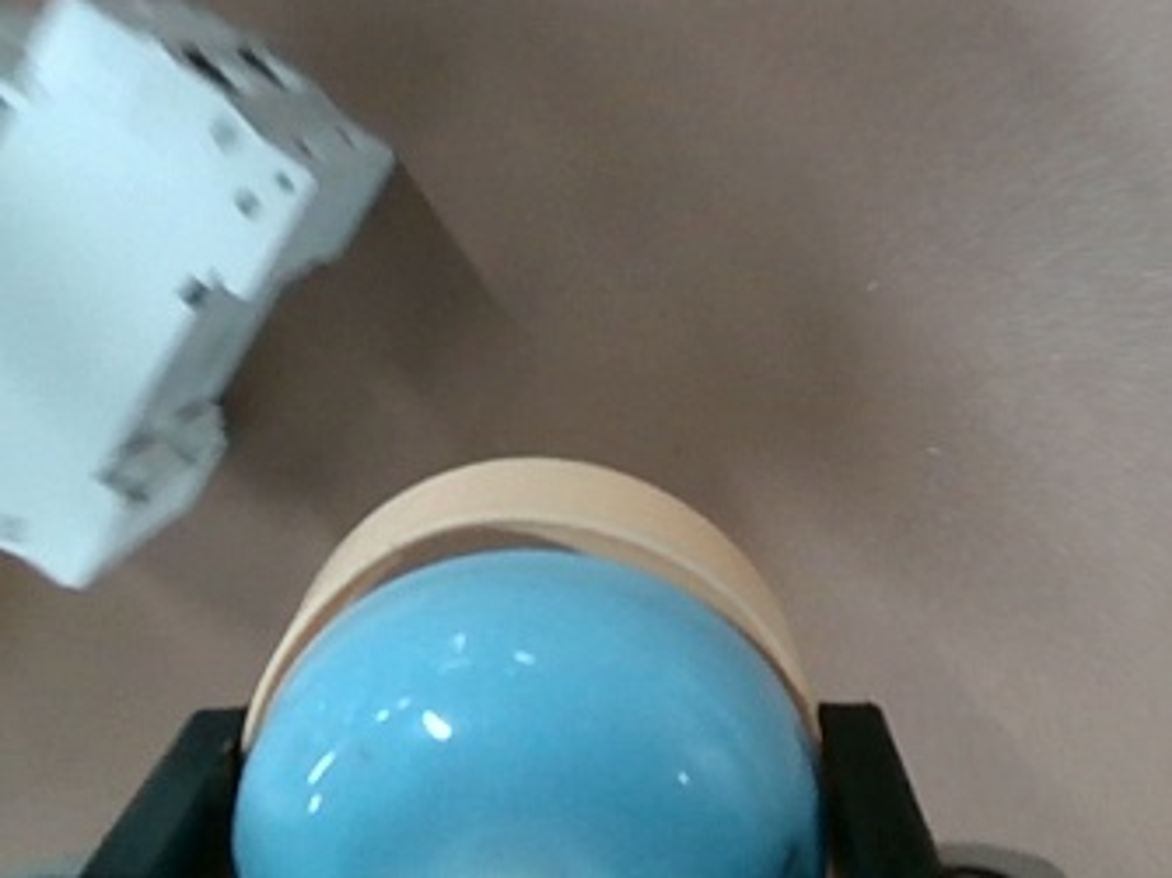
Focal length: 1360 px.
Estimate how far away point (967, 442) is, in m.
0.205
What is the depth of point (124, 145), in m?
0.181
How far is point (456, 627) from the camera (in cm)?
12.2
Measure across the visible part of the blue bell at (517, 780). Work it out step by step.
True size ~ 5.4 cm
Edge pixels: (243, 780), (820, 780)
Size in pixels = 820 - 243 = 577 px
